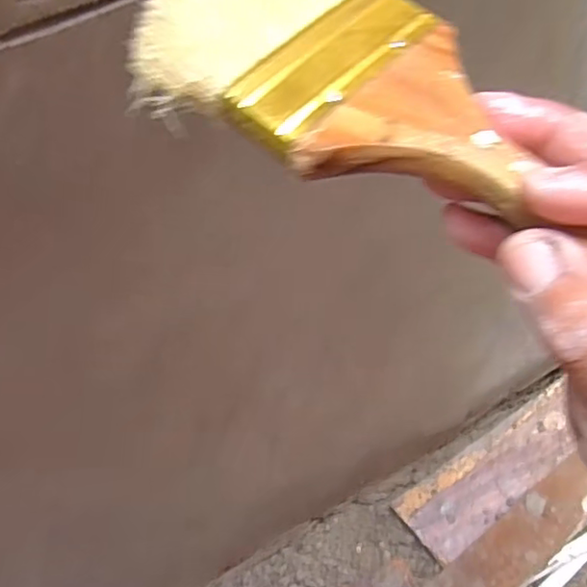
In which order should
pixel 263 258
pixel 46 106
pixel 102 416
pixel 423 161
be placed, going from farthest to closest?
pixel 102 416
pixel 263 258
pixel 46 106
pixel 423 161

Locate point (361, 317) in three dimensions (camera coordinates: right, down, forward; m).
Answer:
(0.048, 0.016, 0.427)

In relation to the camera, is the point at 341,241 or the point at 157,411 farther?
the point at 157,411

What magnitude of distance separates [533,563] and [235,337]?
407 millimetres

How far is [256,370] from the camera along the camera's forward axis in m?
0.432

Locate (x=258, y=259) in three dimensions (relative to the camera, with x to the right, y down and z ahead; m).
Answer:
(-0.019, -0.019, 0.352)

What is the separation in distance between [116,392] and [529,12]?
321 millimetres

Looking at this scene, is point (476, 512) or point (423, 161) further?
point (476, 512)

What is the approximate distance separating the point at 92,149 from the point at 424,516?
559 mm

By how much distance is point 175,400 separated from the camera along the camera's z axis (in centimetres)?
41.4

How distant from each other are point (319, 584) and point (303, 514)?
0.078 metres

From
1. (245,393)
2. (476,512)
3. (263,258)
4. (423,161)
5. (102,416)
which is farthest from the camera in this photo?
(476,512)

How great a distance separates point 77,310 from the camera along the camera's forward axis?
1.054 feet

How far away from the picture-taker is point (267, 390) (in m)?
0.458

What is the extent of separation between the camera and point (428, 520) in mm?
671

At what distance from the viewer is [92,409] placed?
1.267 ft

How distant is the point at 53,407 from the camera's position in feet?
1.226

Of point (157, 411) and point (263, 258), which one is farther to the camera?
point (157, 411)

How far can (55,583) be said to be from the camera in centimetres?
51.0

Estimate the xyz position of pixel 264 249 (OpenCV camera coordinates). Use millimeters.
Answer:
(-15, -24, 349)

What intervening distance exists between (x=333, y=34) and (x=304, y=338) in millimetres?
262

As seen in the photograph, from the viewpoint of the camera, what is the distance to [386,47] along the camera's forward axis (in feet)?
0.601

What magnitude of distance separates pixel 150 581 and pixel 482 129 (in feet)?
1.826
